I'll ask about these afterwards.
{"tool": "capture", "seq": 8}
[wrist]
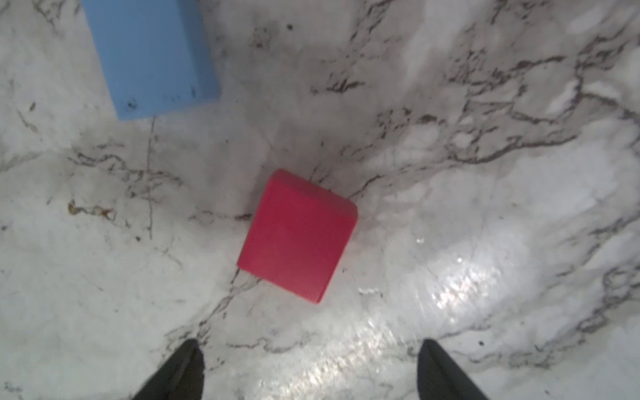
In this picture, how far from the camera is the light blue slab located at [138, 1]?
88 millimeters.
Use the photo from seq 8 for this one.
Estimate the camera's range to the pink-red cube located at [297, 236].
Somewhere near 102 millimeters.
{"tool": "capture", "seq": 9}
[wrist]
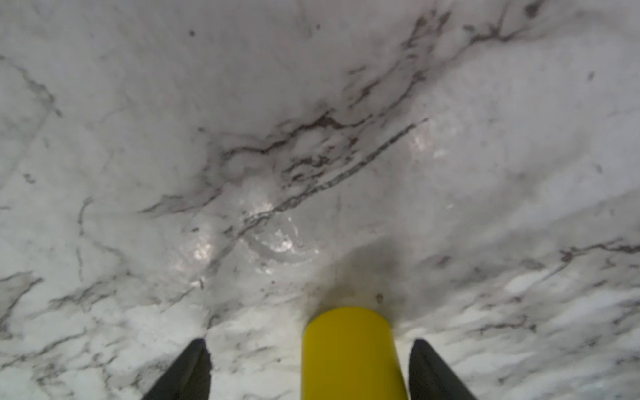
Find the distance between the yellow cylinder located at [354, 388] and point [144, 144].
roughly 76 millimeters
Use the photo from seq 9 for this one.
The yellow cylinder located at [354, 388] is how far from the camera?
The yellow cylinder located at [354, 388] sits about 87 millimeters away.
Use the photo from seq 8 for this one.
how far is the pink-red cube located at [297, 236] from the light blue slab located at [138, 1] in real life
Looks like 78 millimeters.
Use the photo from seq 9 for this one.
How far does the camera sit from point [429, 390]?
Estimated at 85 millimeters.
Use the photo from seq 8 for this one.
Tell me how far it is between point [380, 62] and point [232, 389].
~130 millimeters
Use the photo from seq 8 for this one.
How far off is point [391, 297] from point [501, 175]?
They're about 54 millimeters apart.
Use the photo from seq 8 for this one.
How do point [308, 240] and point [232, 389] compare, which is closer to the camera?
Point [308, 240] is nearer the lens.
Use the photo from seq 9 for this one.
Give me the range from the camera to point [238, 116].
Estimated at 72 millimeters.
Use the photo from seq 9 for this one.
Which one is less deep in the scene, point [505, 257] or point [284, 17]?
Point [284, 17] is closer to the camera.
